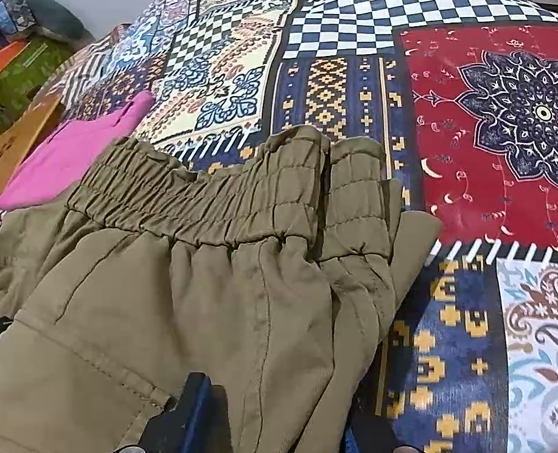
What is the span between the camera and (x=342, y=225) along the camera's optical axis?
14.8 centimetres

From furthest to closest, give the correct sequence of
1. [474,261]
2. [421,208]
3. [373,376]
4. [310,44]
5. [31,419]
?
[310,44] → [421,208] → [474,261] → [373,376] → [31,419]

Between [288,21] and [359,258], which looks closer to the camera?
[359,258]

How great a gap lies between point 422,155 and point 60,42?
1904 millimetres

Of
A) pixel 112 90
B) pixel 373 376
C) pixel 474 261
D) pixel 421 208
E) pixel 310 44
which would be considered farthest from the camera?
pixel 112 90

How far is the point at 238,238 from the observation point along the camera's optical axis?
0.489ft

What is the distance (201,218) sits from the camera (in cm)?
16.5

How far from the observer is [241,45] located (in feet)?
1.004

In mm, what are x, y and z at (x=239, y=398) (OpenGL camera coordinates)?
(-12, -51, -102)

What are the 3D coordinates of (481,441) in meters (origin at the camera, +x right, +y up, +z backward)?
(0.077, -0.076, -0.108)

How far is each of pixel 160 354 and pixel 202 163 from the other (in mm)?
163

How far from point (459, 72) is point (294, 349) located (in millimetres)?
224

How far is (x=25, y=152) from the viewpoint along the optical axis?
0.675 metres

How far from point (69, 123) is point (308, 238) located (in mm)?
509

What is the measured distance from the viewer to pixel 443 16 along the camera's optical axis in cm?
26.7

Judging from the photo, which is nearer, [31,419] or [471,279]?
[31,419]

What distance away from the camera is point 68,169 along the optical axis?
15.17 inches

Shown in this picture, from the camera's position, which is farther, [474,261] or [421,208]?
[421,208]

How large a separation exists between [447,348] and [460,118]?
0.477 feet

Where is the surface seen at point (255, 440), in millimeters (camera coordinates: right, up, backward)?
(-6, -59, -91)

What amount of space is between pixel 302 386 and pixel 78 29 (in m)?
1.922

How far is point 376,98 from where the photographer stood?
22.6 cm

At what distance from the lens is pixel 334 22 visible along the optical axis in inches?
11.82
